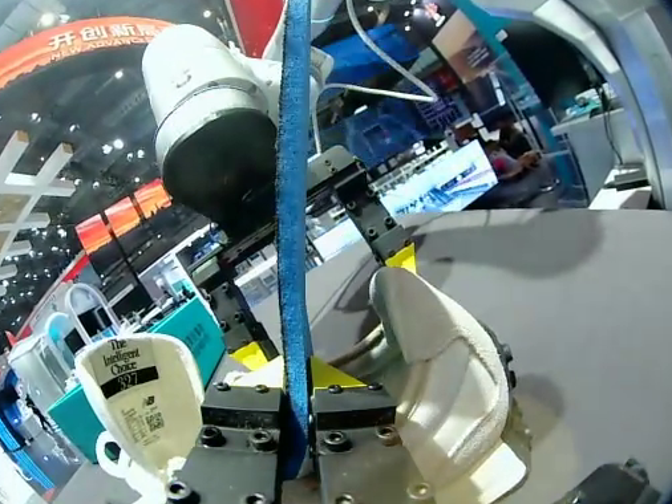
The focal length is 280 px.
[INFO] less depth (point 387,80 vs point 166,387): point 166,387
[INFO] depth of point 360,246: 0.82 metres
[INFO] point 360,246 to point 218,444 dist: 0.77 metres
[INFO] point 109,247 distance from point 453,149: 7.15 metres
